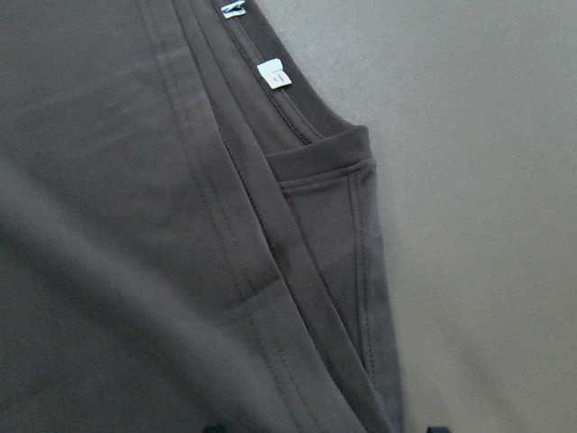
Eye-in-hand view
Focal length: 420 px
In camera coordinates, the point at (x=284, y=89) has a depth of 227 mm.
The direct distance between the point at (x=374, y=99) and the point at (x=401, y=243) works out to 81 mm.
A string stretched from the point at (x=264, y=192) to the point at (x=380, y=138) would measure 66 mm.
